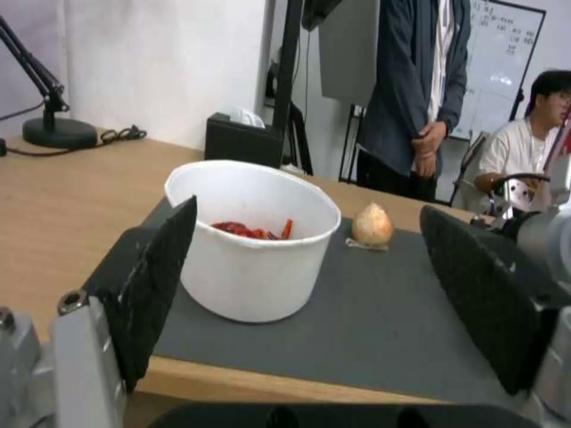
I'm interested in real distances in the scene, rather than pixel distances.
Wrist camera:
Euclidean the spot at (99, 58)–the spot at (159, 302): 92.5 centimetres.
measured depth of the spot at (159, 302): 9.5 centimetres.
the spot at (434, 326) camera range: 40.4 centimetres.
the spot at (408, 131) distance from lens: 117.9 centimetres.
the spot at (379, 165) depth value: 124.5 centimetres.
range offset the spot at (448, 59) behind the spot at (99, 58): 43.9 centimetres.
the spot at (454, 81) depth value: 125.3 centimetres.
